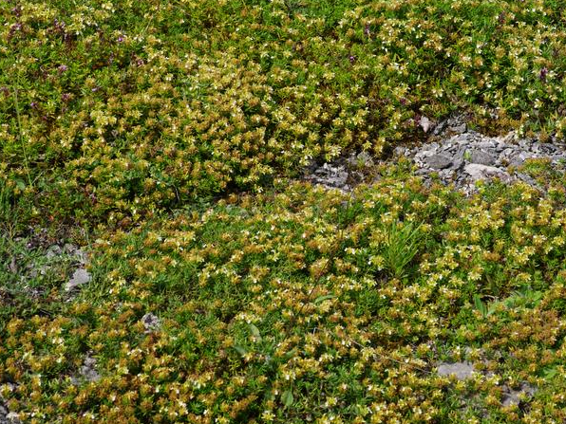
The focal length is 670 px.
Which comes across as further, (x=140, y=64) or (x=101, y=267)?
(x=140, y=64)

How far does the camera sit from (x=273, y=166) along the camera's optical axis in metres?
8.21

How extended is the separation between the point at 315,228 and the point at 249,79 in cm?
246

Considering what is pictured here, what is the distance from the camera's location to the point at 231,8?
938 centimetres

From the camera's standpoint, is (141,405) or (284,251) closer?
(141,405)

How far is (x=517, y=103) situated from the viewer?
8.59 m

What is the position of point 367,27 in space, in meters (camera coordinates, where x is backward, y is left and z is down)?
(-9.10, -1.15, -2.51)

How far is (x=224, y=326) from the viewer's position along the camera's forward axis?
20.6 feet

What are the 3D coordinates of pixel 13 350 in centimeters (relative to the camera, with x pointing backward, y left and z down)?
(-608, 239, 123)

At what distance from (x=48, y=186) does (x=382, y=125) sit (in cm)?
413

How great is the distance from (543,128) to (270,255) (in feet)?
13.2

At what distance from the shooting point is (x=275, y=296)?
6.51 meters

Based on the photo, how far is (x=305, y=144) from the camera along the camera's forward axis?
330 inches

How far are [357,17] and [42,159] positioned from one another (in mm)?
4535

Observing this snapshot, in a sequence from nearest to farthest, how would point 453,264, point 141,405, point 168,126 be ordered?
1. point 141,405
2. point 453,264
3. point 168,126

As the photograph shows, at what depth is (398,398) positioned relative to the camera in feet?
19.5

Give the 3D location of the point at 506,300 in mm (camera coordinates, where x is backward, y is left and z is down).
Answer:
(-6585, -2220, 877)

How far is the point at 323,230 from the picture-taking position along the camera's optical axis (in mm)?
7131

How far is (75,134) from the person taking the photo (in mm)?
7798

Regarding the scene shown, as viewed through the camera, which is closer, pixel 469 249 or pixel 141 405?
pixel 141 405

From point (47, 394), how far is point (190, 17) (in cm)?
556

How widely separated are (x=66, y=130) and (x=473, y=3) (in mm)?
5563

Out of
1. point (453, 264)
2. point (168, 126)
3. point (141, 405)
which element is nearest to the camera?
point (141, 405)
